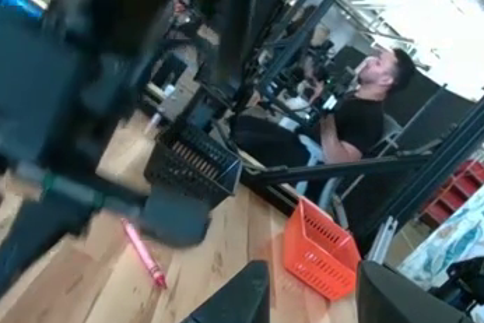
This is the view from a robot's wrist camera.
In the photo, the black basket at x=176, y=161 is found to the left of the gripper.
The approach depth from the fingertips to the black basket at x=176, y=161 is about 41.5cm.
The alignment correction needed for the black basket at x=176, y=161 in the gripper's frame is 12.9cm to the left and 7.7cm down.
